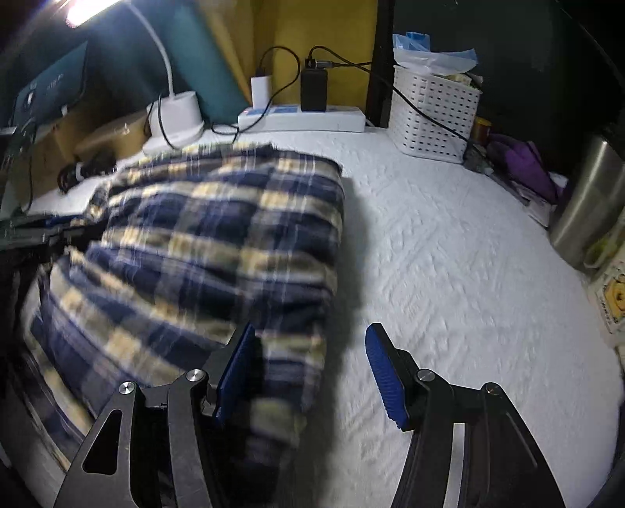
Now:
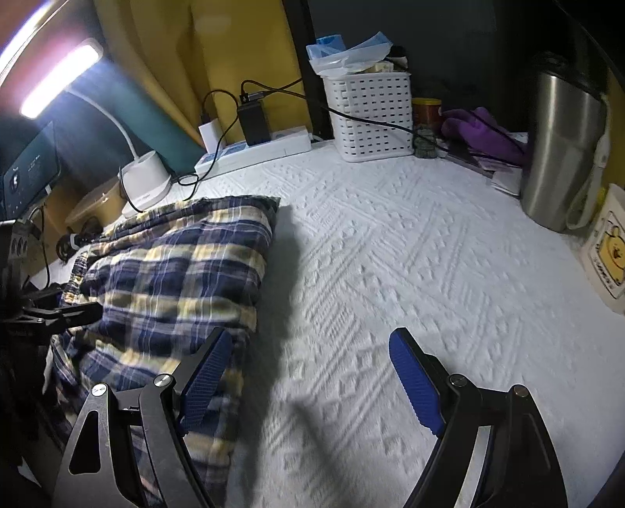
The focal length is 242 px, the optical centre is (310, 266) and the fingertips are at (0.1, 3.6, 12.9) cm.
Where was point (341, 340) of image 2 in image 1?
[420, 322]
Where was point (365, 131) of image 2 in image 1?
[429, 130]
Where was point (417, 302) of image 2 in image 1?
[478, 298]
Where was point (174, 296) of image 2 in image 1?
[234, 244]
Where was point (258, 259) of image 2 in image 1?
[338, 220]
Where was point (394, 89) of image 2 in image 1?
[465, 101]
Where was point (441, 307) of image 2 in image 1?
[496, 307]
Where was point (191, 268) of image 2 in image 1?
[259, 215]
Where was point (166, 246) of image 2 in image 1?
[224, 185]
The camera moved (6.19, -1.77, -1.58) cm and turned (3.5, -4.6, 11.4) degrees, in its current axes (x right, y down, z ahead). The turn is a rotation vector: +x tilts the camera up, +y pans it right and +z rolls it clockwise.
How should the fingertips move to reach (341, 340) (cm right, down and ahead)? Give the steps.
In image 1: (420, 322)
Lens distortion: too large to triangulate
Depth ≈ 13.8 cm
Right of the camera ≈ 1.9 cm
Down from the camera ≈ 4.4 cm
From the fingertips = (right, down, depth) - fingertips = (1.9, 4.4, 13.8) - (0.1, 3.6, 12.9) = (1.8, 0.8, 0.9) cm
If I closed now, would that point be between the fingertips? maybe
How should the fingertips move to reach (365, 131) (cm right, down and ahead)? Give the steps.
In image 1: (429, 130)
Lens distortion: too large to triangulate
Depth ≈ 24.1 cm
Right of the camera ≈ 6.3 cm
Down from the camera ≈ -15.6 cm
From the fingertips = (right, down, depth) - fingertips = (6.3, -15.6, 24.1) - (0.1, 3.6, 12.9) = (6.2, -19.2, 11.2) cm
If I closed now, would that point be between the fingertips? no
